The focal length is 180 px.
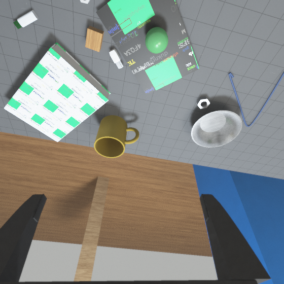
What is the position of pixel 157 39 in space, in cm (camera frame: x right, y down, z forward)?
(2.7, -18.0, 32.1)

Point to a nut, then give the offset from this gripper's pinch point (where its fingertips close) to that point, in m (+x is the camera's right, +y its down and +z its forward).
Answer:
[201, 100], offset (0.159, -0.139, 0.321)

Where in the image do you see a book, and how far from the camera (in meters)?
[133, 32], 0.350 meters

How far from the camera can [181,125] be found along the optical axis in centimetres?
52.0

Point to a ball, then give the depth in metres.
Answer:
[156,40], 0.321 metres

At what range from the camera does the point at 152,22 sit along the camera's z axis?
338 mm

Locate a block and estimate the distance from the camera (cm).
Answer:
(94,38), 35.0 cm

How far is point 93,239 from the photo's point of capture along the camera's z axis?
1.685 m

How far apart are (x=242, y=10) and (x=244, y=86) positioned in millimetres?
160

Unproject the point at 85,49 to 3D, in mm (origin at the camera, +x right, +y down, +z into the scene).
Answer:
(-119, -194, 383)

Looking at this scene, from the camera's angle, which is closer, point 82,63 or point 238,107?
point 82,63

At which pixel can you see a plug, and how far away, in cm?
(116,58), 38.2 cm

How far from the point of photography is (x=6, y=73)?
0.424 meters

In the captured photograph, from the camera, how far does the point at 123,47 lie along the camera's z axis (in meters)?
0.370

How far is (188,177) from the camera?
212.8 cm

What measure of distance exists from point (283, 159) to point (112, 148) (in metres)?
0.567

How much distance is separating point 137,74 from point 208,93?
0.179 metres

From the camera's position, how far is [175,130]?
0.532 meters

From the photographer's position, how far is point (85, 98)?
427 millimetres

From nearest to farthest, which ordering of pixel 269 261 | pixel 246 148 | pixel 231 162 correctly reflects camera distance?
pixel 246 148
pixel 231 162
pixel 269 261

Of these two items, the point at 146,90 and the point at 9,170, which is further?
the point at 9,170

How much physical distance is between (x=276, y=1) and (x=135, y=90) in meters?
0.305

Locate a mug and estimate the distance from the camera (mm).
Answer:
(115, 131), 457 mm
